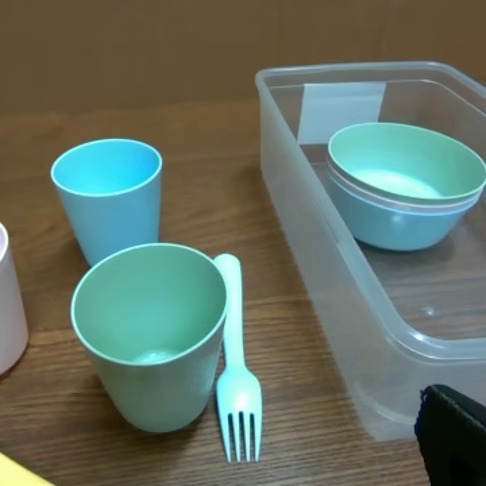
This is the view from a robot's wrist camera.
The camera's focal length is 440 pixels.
the teal bowl at x=398, y=159 horizontal side vs hand: right
the container at x=450, y=315 distance (gripper tips): 27 centimeters
fingertips to the teal bowl at x=398, y=159 along approach axis: 32 centimeters
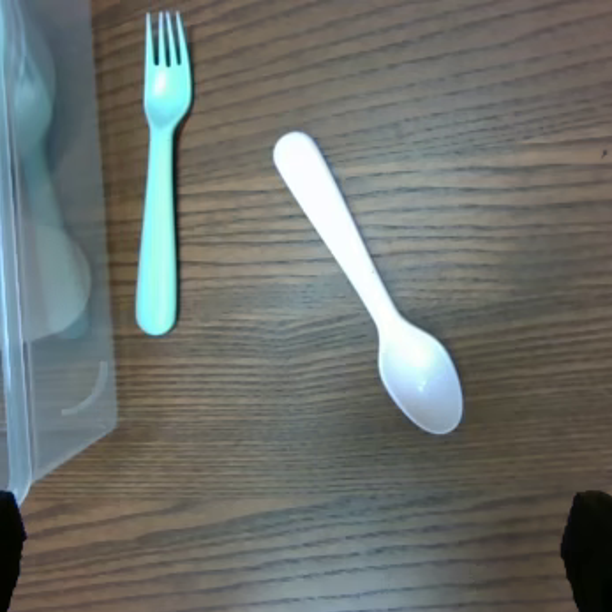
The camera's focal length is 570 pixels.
the white spoon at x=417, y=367 horizontal side vs hand: right
fingertips to the white spoon along approach axis: 16 centimeters
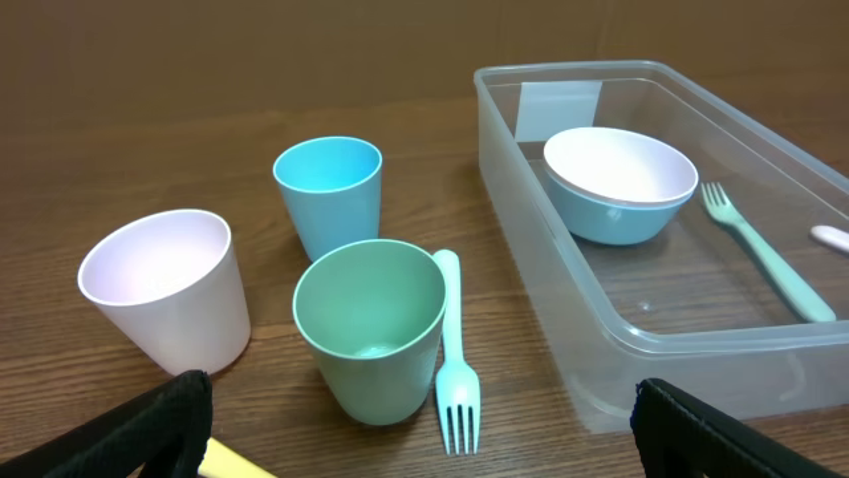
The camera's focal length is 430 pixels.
the bowl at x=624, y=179 horizontal side vs hand: right
fingertips to the container at x=665, y=310 along approach axis: 18 centimeters
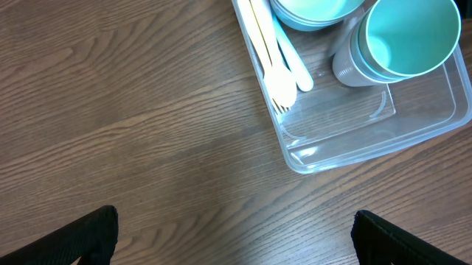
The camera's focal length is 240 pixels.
the white spoon at x=279, y=77 horizontal side vs hand: right
fingertips to the white spoon at x=279, y=77 along approach axis: 24 centimeters
